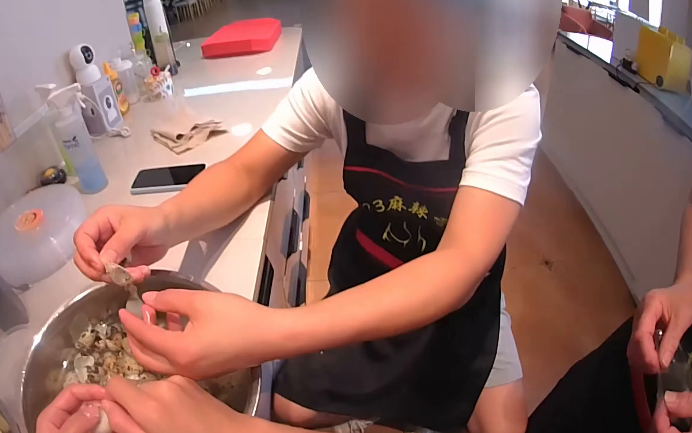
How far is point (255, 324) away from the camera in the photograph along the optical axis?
272mm

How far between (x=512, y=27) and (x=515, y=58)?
0.570ft

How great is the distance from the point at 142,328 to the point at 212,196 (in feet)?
0.87

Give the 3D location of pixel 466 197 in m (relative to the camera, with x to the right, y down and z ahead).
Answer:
(0.155, -0.021, 0.445)

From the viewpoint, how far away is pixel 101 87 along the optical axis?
777 mm

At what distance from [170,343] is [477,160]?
0.41 metres

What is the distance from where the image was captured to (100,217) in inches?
12.02

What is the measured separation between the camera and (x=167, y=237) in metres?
0.37

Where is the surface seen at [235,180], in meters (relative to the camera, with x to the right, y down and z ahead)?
(-0.172, -0.056, 0.552)

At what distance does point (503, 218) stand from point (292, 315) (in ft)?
0.90

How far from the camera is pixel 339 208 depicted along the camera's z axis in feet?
6.96

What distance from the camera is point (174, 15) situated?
5.73 m

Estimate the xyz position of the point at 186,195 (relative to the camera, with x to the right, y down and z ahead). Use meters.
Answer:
(-0.208, -0.027, 0.446)

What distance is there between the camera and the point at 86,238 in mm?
281

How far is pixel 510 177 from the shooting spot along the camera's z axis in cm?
43.2

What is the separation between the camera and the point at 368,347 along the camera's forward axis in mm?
714

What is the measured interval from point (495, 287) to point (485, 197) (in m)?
0.38
